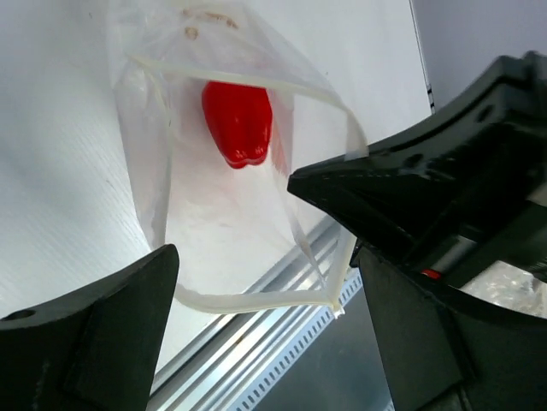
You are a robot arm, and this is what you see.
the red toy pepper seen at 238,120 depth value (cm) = 33
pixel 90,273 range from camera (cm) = 33
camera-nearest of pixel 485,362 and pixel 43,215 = pixel 485,362
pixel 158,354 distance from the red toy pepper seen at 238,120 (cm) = 25
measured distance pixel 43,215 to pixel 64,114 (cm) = 9
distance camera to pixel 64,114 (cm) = 30
